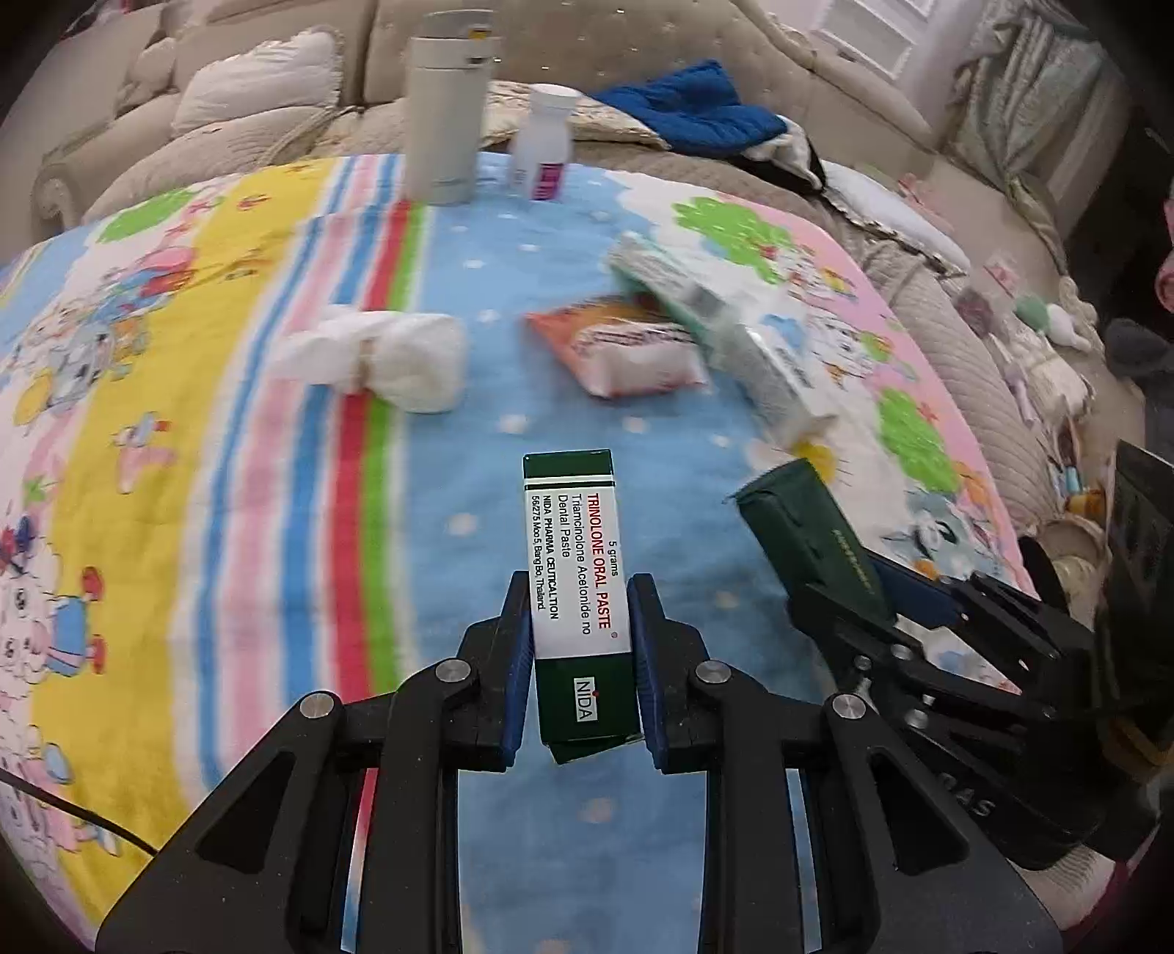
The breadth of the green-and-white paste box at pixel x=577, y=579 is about two centimetres.
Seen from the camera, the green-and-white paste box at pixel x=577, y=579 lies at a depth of ten centimetres.
